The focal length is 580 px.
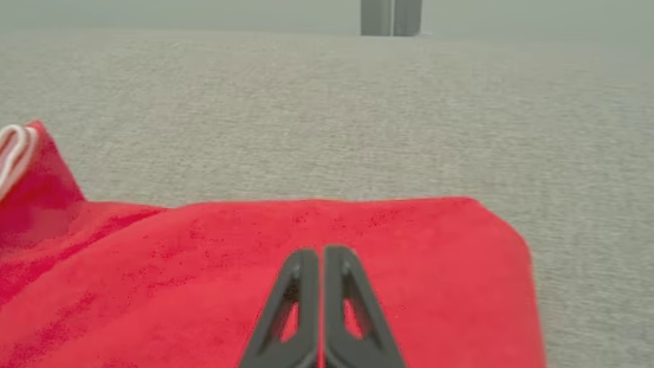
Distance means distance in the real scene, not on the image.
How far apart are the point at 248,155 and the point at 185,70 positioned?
4.80 inches

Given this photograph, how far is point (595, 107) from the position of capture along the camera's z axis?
1.091 feet

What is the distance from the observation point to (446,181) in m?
0.275

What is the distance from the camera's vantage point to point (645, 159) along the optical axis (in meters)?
0.290

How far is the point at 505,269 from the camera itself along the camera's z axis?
21.5 cm

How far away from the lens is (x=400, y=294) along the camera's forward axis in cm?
20.2

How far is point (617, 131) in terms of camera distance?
1.018ft

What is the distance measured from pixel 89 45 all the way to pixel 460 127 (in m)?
0.285

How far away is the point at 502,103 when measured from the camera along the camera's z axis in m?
0.335

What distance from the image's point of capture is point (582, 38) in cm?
69.8

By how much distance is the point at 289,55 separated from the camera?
403 millimetres

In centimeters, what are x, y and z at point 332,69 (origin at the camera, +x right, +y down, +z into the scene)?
(0.3, -7.3, 37.9)

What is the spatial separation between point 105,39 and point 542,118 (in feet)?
1.045

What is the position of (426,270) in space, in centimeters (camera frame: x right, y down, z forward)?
(3.6, 3.2, 21.3)

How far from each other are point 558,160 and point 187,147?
185 millimetres

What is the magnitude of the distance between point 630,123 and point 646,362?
0.158m

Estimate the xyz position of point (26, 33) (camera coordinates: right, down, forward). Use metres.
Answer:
(-0.244, -0.122, 0.464)
